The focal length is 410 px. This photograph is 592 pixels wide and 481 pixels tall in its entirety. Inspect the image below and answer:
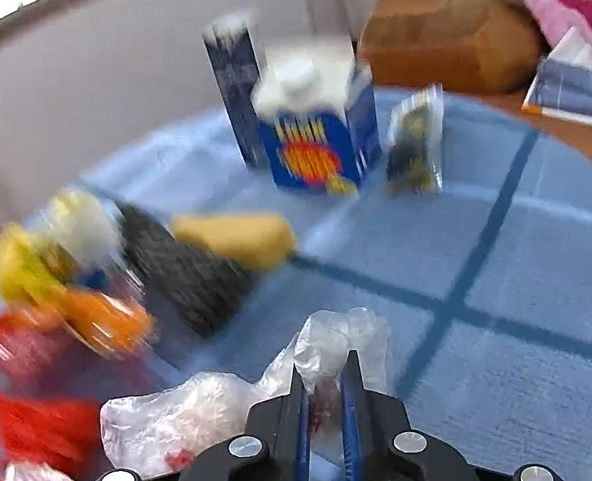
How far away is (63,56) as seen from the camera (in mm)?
1196

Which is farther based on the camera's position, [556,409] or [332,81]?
[332,81]

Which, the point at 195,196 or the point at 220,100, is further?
the point at 220,100

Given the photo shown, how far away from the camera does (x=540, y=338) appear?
17.6 cm

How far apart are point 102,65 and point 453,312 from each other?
61.66 inches

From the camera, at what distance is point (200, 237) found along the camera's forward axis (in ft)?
0.840

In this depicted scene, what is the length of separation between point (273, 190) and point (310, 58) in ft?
0.370

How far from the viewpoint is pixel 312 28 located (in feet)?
7.513

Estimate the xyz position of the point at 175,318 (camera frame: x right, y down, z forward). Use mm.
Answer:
(-76, 49, 250)

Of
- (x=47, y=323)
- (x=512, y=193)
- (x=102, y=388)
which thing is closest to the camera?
(x=47, y=323)

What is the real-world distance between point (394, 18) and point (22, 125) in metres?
1.216

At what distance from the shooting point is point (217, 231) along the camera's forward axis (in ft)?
0.846

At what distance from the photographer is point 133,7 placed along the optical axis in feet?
4.472

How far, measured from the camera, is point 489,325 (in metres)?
0.192

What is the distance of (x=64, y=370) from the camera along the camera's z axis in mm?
230

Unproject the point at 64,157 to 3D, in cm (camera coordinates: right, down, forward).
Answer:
(-84.7, -31.1, 132.2)

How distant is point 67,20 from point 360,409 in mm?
1596

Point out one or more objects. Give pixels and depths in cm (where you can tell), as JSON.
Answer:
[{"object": "crumpled clear plastic bag", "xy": [184, 420]}, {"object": "yellow sponge", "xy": [238, 239], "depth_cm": 25.0}, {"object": "blue checked tablecloth", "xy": [526, 393], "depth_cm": 15.8}]
